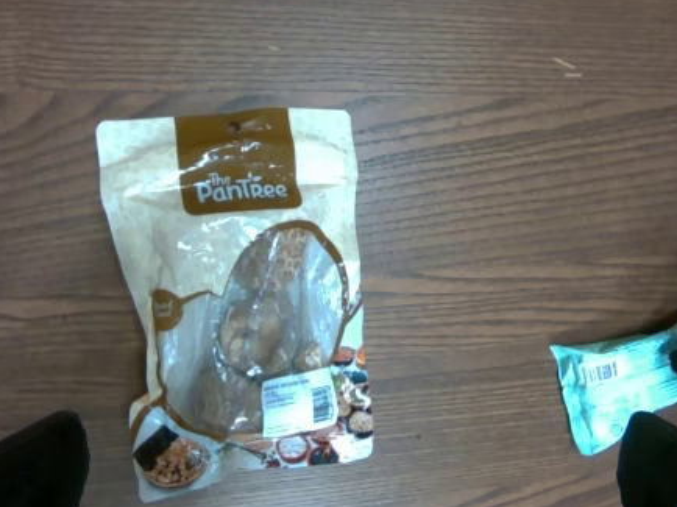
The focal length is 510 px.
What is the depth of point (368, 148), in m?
0.341
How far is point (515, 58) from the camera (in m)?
0.360
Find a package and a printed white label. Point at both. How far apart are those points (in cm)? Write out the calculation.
Package: at (230, 184), depth ≈ 29.6 cm
Printed white label: at (300, 395), depth ≈ 31.4 cm
Gap across the image ≈ 13.4 cm
Depth gap = 31.4 - 29.6 = 1.8 cm
Straight-line distance = √(gap across the image² + depth gap²) = √(13.4² + 1.8²) = 13.5 cm
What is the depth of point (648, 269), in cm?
39.0
